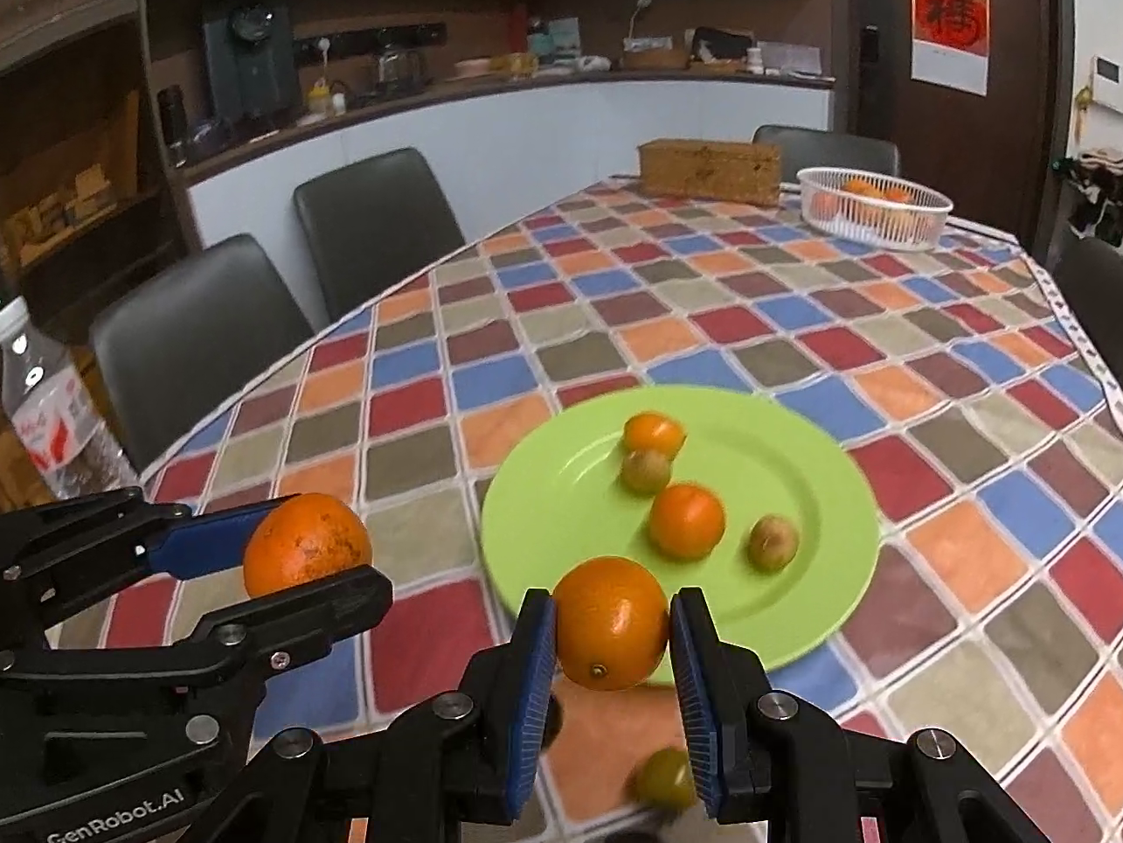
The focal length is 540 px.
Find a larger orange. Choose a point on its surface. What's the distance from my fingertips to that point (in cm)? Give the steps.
Where the fingertips would meet: at (617, 607), depth ≈ 12.9 cm
Larger orange: at (612, 607), depth ≈ 11.2 cm
Forward = object depth − fingertip depth = 11.2 − 12.9 = -1.7 cm
Right of the fingertips ≈ -0.1 cm
Down from the fingertips ≈ -0.5 cm
Total distance = √(forward² + right² + down²) = √((-1.7)² + (-0.1)² + (-0.5)²) = 1.8 cm
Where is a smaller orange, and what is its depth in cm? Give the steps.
Pixel: (684, 517)
Edges: (668, 556), (703, 487)
Apparent size = √((703 − 668)² + (556 − 487)²) = 77 px
Physical size ≈ 3.9 cm
Distance = focal length × physical size ÷ apparent size = 540 × 3.9 ÷ 77 = 27.4 cm
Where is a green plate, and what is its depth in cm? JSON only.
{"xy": [558, 509], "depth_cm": 30.9}
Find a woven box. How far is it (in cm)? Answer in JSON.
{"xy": [689, 169], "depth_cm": 85.1}
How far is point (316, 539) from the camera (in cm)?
12.1
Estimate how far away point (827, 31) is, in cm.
143.1
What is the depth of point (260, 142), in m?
0.76
